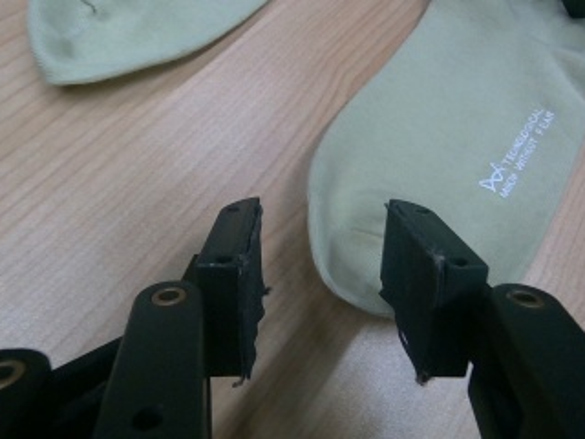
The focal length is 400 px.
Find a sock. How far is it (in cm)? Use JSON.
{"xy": [456, 136], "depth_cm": 14.2}
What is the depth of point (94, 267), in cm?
11.1
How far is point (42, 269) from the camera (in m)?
0.109
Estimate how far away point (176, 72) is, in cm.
14.1
